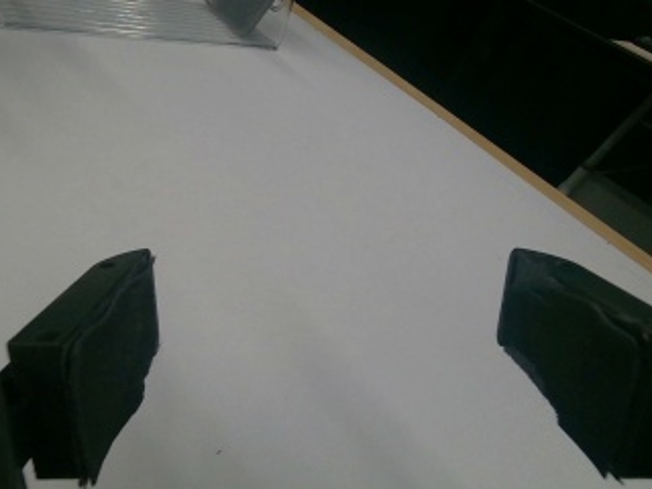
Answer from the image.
Q1. Taking depth into account, what's the distance between the spot at [235, 400] and the spot at [483, 117]? I need it in inches.
A1. 78.6

Q2. I'm trying to figure out if the spot at [357, 286] or the spot at [308, 53] is closer to the camera. Which?
A2. spot at [357, 286]

Q3. Please tell me whether the spot at [139, 196] or the spot at [398, 164] is farther from the camera.
A3. spot at [398, 164]

Q4. What's the depth to the spot at [235, 400]? I need it in inches.
A4. 6.5

